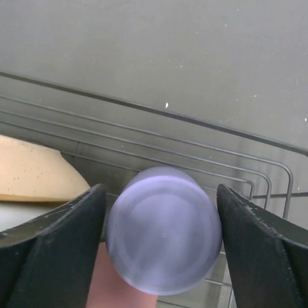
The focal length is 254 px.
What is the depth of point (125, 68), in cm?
29.9
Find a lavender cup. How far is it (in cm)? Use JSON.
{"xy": [164, 239], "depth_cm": 12.5}
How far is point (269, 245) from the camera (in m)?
0.08
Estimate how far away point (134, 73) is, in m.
0.30
